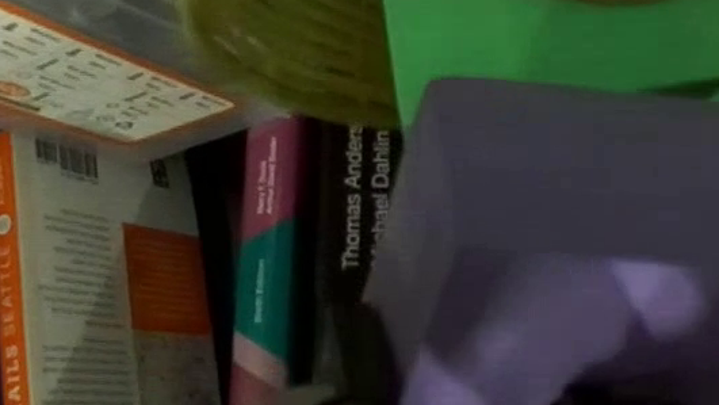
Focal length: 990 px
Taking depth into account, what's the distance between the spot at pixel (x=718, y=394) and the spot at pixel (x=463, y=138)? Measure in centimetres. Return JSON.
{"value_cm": 5.0}

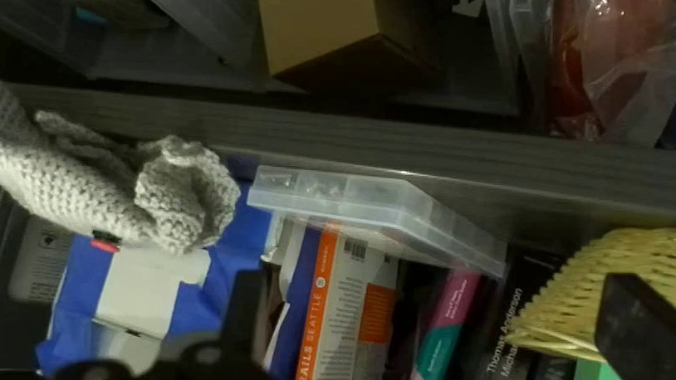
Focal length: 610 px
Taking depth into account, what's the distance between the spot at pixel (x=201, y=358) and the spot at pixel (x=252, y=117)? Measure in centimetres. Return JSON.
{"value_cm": 22.5}

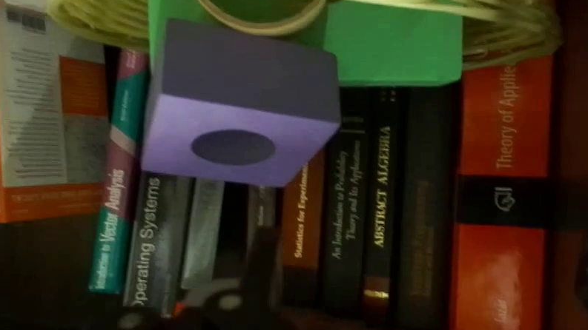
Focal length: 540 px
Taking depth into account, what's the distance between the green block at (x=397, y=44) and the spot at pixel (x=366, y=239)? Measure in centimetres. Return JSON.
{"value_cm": 15.3}

